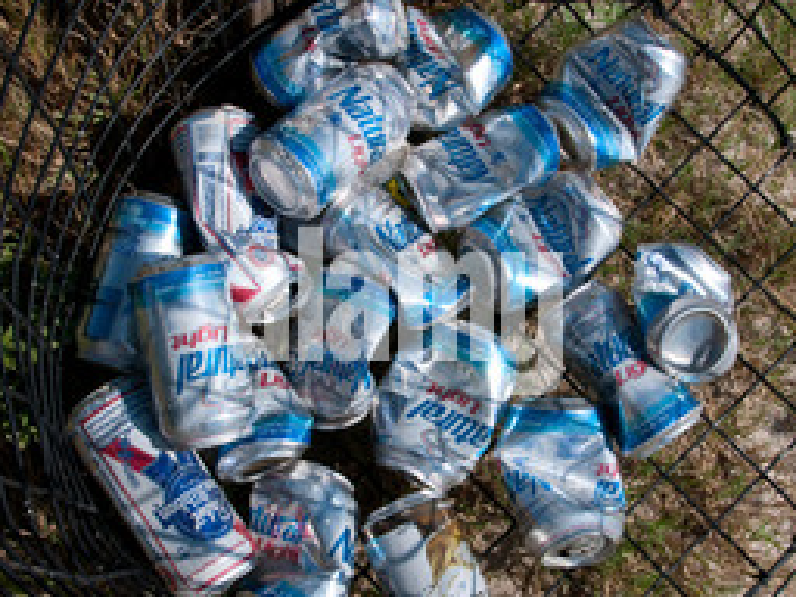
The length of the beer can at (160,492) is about 12 centimeters.
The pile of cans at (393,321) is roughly 40 centimeters across.
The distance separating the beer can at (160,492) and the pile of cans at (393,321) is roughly 17 centimeters.
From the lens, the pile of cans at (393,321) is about 81 centimeters away.
